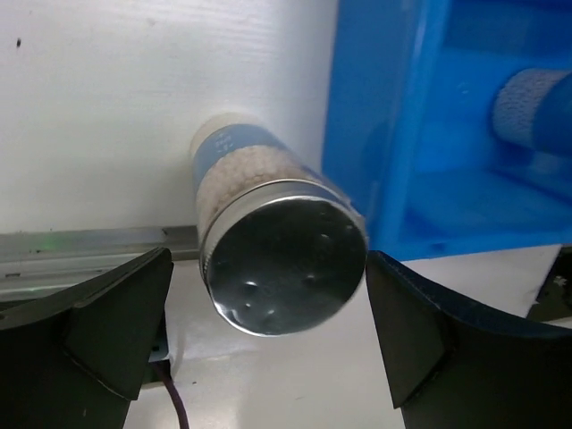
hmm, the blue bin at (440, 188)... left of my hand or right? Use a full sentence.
The side of the gripper that the blue bin is on is the right.
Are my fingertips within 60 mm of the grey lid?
Yes.
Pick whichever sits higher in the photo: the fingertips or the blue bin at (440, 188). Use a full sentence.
The blue bin at (440, 188) is higher in the photo.
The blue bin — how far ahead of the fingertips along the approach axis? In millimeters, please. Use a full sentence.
Looking down the gripper's axis, the fingertips are behind the blue bin by 98 mm.
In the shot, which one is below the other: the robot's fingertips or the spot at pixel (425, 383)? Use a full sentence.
The spot at pixel (425, 383) appears below the robot's fingertips in the shot.
